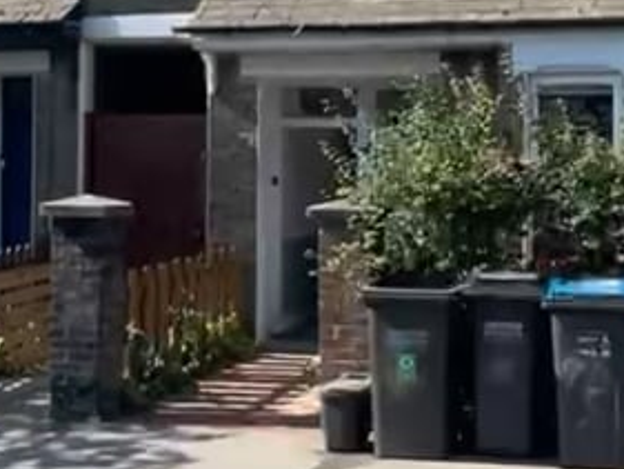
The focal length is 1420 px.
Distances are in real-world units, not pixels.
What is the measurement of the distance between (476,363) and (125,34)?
6.35m

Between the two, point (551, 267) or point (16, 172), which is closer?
point (551, 267)

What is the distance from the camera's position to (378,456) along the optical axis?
878 centimetres

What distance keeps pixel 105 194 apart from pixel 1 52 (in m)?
1.77

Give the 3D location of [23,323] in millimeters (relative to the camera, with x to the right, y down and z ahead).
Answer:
(-2420, 739, 12277)

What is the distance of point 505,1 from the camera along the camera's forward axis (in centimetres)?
1234

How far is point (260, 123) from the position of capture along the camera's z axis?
1309cm

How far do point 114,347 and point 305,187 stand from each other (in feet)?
14.4

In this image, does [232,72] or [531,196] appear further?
[232,72]

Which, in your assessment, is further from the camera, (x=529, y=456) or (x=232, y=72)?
(x=232, y=72)

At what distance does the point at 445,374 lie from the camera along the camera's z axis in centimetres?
870

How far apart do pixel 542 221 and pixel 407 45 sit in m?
3.65

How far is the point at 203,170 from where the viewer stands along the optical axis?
1388 centimetres

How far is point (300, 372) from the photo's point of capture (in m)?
11.4

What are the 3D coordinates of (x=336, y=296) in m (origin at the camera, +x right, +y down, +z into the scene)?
(0.17, 0.41, 9.50)

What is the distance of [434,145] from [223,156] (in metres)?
4.32

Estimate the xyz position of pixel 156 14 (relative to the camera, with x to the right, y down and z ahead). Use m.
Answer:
(-1.49, -2.11, 13.65)

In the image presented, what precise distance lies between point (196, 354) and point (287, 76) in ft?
9.36

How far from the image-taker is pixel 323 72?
12.7 m

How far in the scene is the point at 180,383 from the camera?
35.7 feet

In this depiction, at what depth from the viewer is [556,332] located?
8485 millimetres
